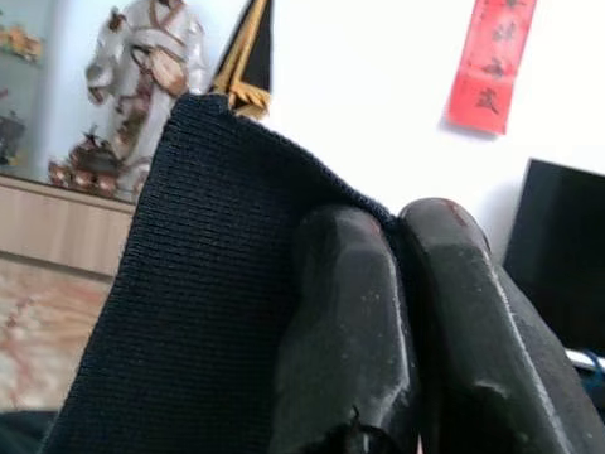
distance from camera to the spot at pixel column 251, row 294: 9 centimetres.
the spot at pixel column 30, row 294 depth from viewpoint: 83 centimetres.
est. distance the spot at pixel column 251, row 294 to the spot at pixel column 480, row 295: 4 centimetres.
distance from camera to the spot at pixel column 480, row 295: 6 centimetres.
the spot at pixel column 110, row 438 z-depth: 9 centimetres.
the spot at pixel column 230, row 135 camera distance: 10 centimetres.
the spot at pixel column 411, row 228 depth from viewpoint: 9 centimetres.
